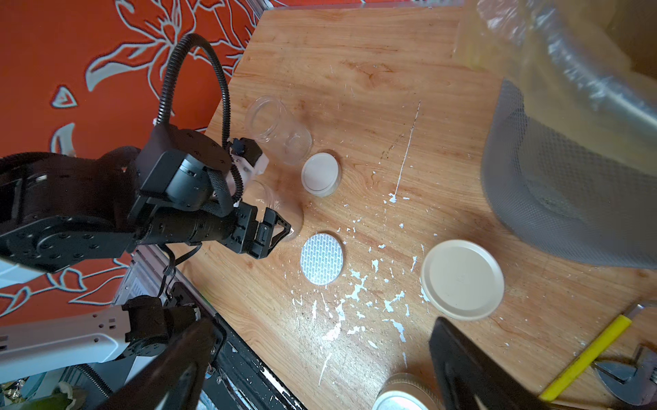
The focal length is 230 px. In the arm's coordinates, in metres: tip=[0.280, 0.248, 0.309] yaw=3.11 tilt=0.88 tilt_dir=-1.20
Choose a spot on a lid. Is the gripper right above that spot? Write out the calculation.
Lid: at (462, 272)
Spot straight below the gripper: (407, 296)
Error right in the image ≈ 0.071 m
Error up in the image ≈ 0.029 m
Image right, in the arm's axes = (cos(yaw), sin(yaw)) = (cos(3.11), sin(3.11)) = (-1.000, 0.032)
Image up, in the arm's axes = (-sin(yaw), cos(yaw)) = (-0.032, -1.000)
Move = error right × image right + error up × image up = 0.071 × (-1.000, 0.032) + 0.029 × (-0.032, -1.000) = (-0.072, -0.027) m
Target = tip + move = (0.280, 0.248) + (-0.072, -0.027) = (0.208, 0.221) m
Distance to move = √((-0.072)² + (-0.027)²) = 0.077 m
Lined up (within 0.02 m)? 0.077 ≥ 0.02, so no
